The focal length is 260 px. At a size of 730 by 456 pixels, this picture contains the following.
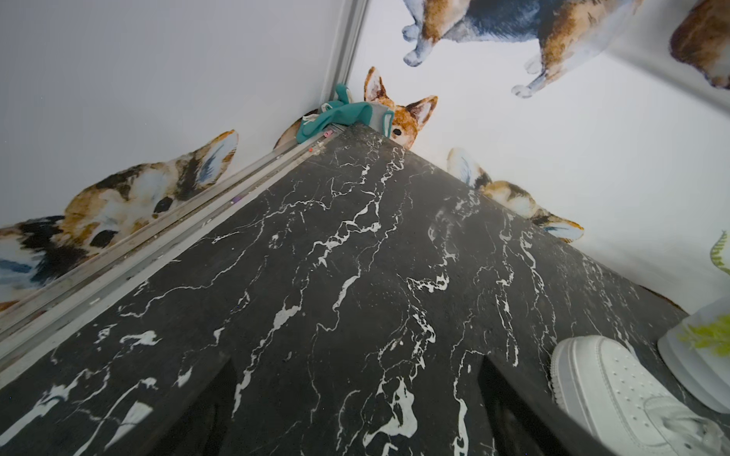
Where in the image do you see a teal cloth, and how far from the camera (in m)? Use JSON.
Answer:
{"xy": [337, 116], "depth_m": 0.480}

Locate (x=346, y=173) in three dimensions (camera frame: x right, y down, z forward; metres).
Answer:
(-0.030, -0.078, 0.396)

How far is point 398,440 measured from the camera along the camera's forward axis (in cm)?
20.3

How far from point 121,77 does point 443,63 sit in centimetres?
43.7

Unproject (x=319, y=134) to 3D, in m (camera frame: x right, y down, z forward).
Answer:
(-0.083, -0.158, 0.462)

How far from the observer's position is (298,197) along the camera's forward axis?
33.0 cm

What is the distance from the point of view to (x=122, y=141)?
202mm

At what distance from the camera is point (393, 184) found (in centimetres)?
42.3

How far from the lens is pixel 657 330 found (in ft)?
1.38

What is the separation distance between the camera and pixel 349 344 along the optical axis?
0.772ft

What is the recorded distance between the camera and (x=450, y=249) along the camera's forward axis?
0.37 m

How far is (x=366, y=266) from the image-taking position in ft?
0.98

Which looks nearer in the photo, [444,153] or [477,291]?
[477,291]

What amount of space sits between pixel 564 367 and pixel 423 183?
295 millimetres

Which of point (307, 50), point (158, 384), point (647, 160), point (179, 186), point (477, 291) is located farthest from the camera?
point (647, 160)

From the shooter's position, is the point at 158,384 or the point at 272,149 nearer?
the point at 158,384

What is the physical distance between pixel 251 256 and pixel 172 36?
0.18 meters

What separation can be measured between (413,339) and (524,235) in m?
0.32
